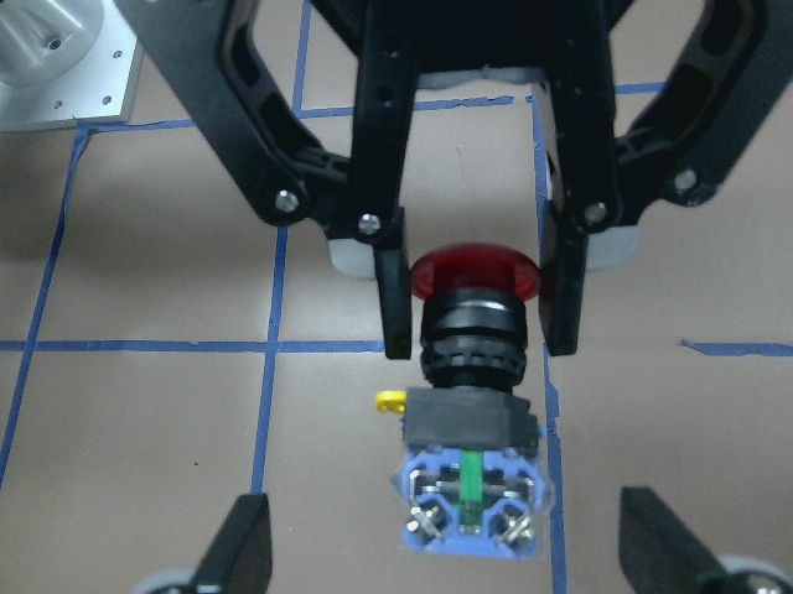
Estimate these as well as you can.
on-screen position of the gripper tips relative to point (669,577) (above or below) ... above
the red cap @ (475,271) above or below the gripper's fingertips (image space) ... above
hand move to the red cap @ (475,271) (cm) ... 1 to the right / 6 up / 1 forward
